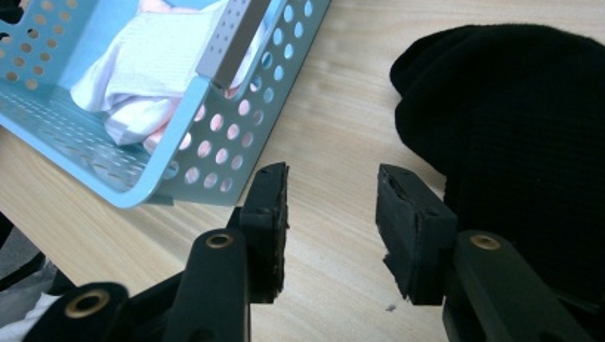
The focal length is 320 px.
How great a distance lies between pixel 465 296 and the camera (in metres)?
0.068

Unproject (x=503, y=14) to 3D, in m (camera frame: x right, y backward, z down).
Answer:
(0.110, -0.173, -0.086)

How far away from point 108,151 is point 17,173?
0.195 metres

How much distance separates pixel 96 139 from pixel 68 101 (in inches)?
4.56

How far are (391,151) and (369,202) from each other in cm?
3.1

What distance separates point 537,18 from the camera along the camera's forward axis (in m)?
0.166

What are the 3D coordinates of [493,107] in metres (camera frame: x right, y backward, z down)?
(0.085, -0.142, -0.028)

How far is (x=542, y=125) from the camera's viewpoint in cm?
13.4

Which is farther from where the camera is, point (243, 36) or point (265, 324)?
point (265, 324)

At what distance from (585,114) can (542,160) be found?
0.028 m

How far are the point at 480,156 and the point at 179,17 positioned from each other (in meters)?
0.226

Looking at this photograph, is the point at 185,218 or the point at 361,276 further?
the point at 185,218

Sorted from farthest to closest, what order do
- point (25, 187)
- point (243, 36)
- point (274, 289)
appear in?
1. point (25, 187)
2. point (243, 36)
3. point (274, 289)

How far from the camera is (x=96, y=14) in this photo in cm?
33.2

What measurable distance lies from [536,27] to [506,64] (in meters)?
0.021

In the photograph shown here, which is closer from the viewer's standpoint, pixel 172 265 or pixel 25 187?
pixel 172 265

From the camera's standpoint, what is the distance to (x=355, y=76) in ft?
0.657

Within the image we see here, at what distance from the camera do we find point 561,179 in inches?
5.15

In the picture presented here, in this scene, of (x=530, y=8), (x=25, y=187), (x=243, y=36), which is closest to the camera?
(x=243, y=36)

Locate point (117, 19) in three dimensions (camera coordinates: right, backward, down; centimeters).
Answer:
(-18.4, -31.7, -15.0)

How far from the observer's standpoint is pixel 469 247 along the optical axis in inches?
2.66

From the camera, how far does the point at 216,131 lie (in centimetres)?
16.8

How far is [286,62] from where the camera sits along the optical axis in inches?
7.81
